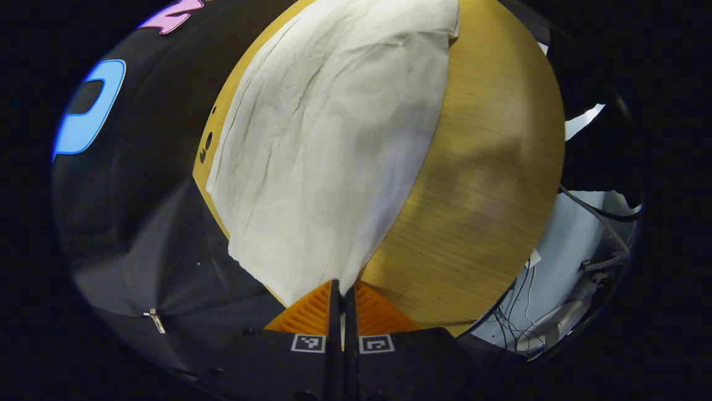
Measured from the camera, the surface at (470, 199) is 96 mm away.
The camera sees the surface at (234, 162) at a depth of 245 mm.
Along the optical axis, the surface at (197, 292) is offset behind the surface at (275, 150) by 216 mm.
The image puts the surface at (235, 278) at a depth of 495 mm.
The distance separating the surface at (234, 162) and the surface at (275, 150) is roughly 109 mm.
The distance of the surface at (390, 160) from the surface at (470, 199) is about 56 mm.
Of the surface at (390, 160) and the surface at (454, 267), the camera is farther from the surface at (390, 160).
